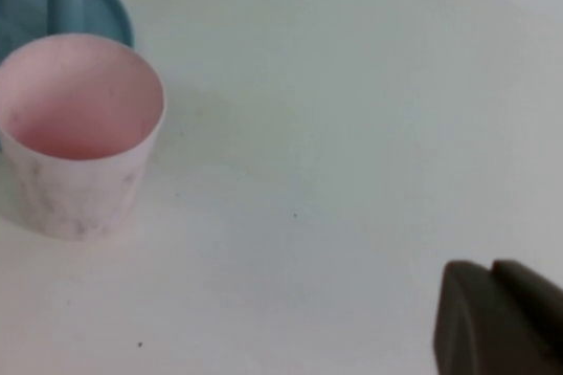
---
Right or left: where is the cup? Left
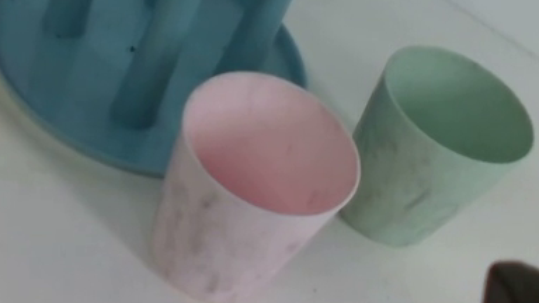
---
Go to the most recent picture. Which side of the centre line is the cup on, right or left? Right
